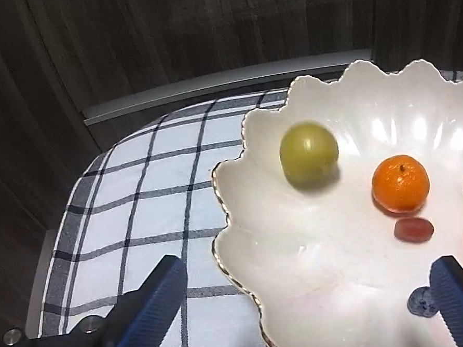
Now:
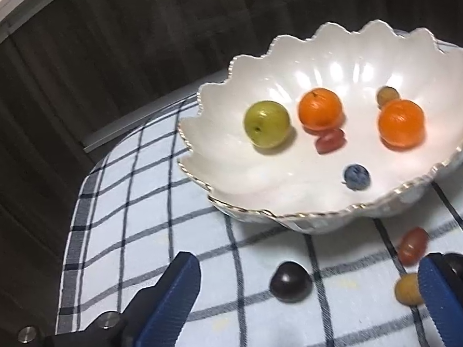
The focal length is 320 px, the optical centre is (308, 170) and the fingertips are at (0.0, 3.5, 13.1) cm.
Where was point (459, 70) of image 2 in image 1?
out of view
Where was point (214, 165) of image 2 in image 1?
[251, 233]
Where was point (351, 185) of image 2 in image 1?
[417, 311]
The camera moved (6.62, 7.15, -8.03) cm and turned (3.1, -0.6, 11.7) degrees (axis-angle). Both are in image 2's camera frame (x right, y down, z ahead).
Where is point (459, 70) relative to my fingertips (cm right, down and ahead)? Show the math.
Same point in image 1: out of view, so can't triangulate
Depth: about 27.1 cm
Right of the camera: about 14.4 cm
Down from the camera: about -9.6 cm
From the fingertips = (right, down, depth) - fingertips = (14.4, -9.6, 27.1) - (0.0, 3.5, 13.1) = (14.4, -13.1, 14.0) cm
Between the fingers? no
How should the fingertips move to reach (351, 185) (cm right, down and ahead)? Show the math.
Same point in image 1: (417, 311)
Lens distortion: too large to triangulate
Depth: about 26.4 cm
Right of the camera = (x - centre x) * depth / focal length = (351 - 308) * 26.4 / 320 = 3.5 cm
Down from the camera = (y - centre y) * depth / focal length = (185 - 170) * 26.4 / 320 = 1.2 cm
From the fingertips = (right, down, depth) - fingertips = (3.5, 1.2, 26.4) - (0.0, 3.5, 13.1) = (3.5, -2.3, 13.3) cm
Between the fingers? no
